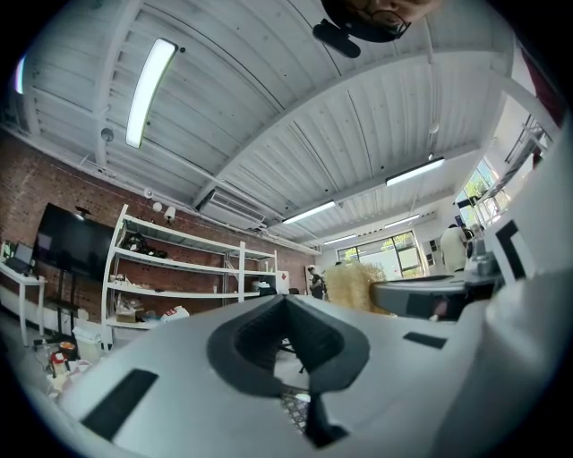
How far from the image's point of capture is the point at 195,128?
1.27 metres

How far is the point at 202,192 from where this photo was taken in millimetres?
2158

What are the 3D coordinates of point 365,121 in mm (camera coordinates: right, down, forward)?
(1059, -1399, 1310)

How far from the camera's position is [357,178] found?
7.597ft

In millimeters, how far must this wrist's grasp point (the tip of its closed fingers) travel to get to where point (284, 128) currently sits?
1874

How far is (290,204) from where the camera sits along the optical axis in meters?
3.04

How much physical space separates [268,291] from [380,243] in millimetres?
5243

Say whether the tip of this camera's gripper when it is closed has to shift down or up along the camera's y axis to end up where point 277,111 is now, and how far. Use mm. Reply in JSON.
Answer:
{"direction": "up", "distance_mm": 1394}

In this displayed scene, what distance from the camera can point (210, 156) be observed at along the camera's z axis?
1695 millimetres

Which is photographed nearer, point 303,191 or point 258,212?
point 303,191

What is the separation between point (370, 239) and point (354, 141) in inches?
194.60

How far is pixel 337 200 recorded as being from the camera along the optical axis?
2679mm

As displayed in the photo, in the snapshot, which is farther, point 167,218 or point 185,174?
point 185,174

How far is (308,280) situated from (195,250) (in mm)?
4301

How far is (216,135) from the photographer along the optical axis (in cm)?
142.5

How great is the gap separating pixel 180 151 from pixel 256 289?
288.7cm

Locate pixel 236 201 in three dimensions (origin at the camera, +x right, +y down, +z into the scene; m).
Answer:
(-0.918, -0.528, 2.516)

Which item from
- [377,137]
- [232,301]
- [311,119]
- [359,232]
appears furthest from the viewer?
[359,232]

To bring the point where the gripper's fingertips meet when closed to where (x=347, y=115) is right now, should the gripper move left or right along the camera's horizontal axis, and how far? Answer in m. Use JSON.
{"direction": "right", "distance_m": 0.777}

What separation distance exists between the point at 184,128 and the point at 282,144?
130.6 cm

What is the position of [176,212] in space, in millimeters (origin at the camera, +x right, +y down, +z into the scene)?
(-2081, -318, 2208)

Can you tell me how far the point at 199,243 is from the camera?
206.5cm

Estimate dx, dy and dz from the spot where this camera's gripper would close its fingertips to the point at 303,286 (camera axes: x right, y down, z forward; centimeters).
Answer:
(72.1, 217.2, 478.6)

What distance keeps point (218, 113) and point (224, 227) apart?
7.746 feet

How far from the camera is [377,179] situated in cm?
221.8

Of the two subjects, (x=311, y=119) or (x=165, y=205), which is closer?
(x=311, y=119)

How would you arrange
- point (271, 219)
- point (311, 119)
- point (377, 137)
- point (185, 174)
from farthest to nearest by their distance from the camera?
point (271, 219), point (185, 174), point (377, 137), point (311, 119)
